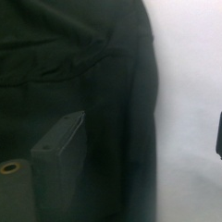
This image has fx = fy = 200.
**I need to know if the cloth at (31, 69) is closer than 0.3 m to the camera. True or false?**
true

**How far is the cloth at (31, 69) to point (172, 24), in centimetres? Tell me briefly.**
Going straight from the cloth at (31, 69) to point (172, 24) covers 14.0 cm.

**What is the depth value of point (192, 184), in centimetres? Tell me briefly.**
In this image, the depth of point (192, 184) is roughly 11.4 cm.

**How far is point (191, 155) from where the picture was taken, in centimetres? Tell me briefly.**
Looking through the camera, point (191, 155) is about 12.3 cm away.

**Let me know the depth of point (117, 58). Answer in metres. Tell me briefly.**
From the viewpoint of this photo, point (117, 58) is 0.169 m away.

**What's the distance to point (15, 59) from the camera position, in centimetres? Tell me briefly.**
The camera is separated from point (15, 59) by 19.3 cm.

